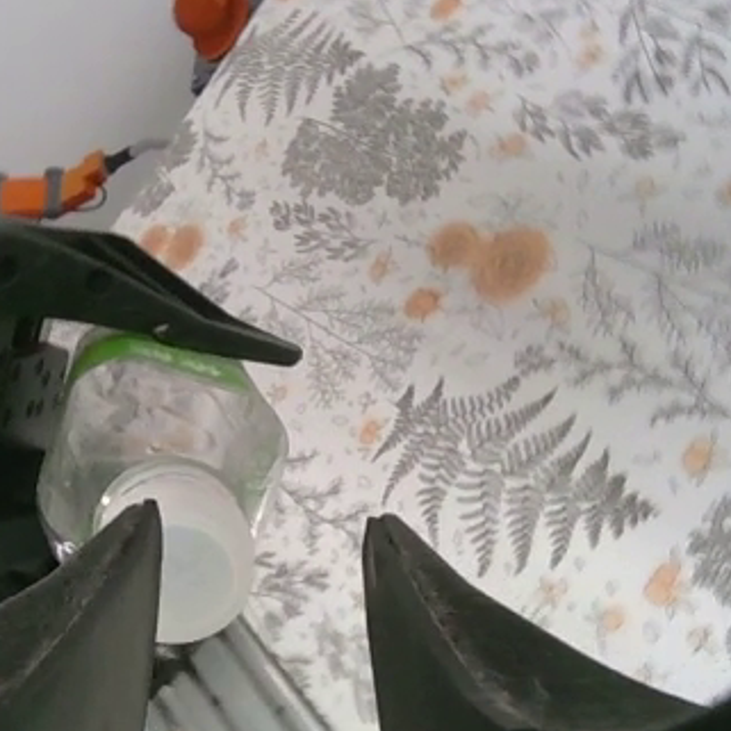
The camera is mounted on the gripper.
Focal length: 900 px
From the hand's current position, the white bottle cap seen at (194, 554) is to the left.
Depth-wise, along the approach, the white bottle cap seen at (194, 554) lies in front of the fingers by 0.012 meters.
